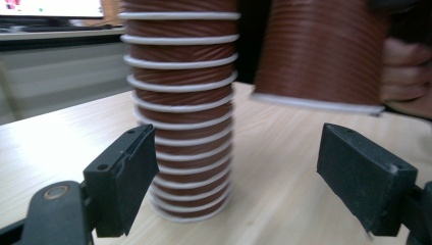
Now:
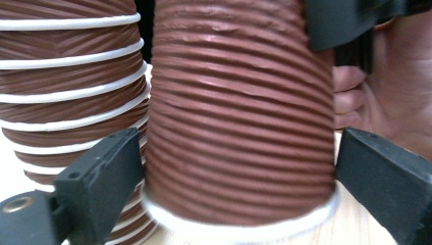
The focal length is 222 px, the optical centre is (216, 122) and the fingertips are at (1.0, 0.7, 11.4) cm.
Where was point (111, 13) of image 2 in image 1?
[226, 33]
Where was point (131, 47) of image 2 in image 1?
[230, 58]
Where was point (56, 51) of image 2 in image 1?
[191, 58]
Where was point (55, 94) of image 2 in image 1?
[183, 86]
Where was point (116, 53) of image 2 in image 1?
[222, 61]
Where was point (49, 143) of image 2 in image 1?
[172, 122]
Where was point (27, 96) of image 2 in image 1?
[168, 86]
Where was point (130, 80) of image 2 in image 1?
[226, 82]
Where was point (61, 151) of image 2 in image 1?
[179, 128]
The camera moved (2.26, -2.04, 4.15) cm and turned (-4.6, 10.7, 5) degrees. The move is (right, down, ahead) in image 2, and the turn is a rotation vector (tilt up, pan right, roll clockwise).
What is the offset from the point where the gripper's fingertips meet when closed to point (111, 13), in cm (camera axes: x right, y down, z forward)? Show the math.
Match in image 1: (226, 33)
Lens distortion: small
With the camera's turn undone = (226, 33) rotated by (4.6, -10.7, -5) degrees = (175, 12)
Parallax in x = 175 − 111 = 64 px
Pixels from centre = 175 − 216 = -41 px
Depth = (focal length × move right − pixels from centre × move ahead) / parallax = (222 × 2.26 − (-41) × 4.15) / 64 = (501.72 − (-170.15)) / 64 = 671.87 / 64 = 10.5 cm
Right of the camera = (x − centre x) × depth / focal length = (111 − 216) × 10.5 / 222 = -5.0 cm
Down from the camera = (y − centre y) × depth / focal length = (13 − 122) × 10.5 / 222 = -5.2 cm
From the fingertips = (right, down, depth) − fingertips = (-5.0, -5.2, 10.5) − (1.0, 0.7, 11.4) = (-6.0, -5.9, -0.9) cm
Would closing now pinch that exact spot? no
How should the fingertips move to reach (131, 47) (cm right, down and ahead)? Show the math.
Match in image 1: (230, 58)
Lens distortion: small
With the camera's turn undone = (230, 58) rotated by (4.6, -10.7, -5) degrees = (182, 38)
Parallax in x = 182 − 131 = 51 px
Pixels from centre = 182 − 216 = -34 px
Depth = (focal length × move right − pixels from centre × move ahead) / parallax = (222 × 2.26 − (-34) × 4.15) / 51 = (501.72 − (-141.1)) / 51 = 642.82 / 51 = 12.6 cm
Right of the camera = (x − centre x) × depth / focal length = (131 − 216) × 12.6 / 222 = -4.8 cm
Down from the camera = (y − centre y) × depth / focal length = (47 − 122) × 12.6 / 222 = -4.3 cm
From the fingertips = (right, down, depth) − fingertips = (-4.8, -4.3, 12.6) − (1.0, 0.7, 11.4) = (-5.8, -5.0, 1.2) cm
Would closing now pinch that exact spot? no
